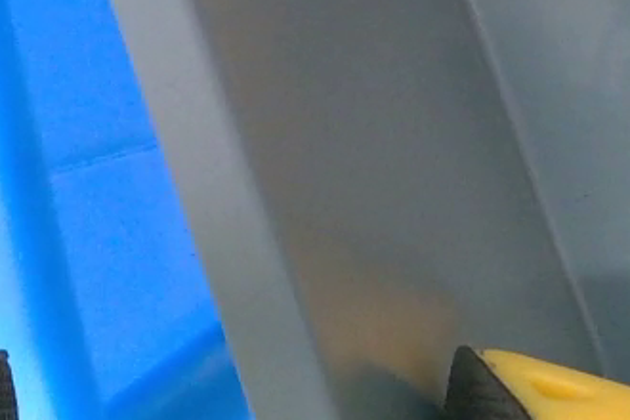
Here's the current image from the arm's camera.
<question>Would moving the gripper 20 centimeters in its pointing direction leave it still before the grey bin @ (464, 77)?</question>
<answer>No.</answer>
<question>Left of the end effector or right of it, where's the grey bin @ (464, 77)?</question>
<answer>Right.</answer>
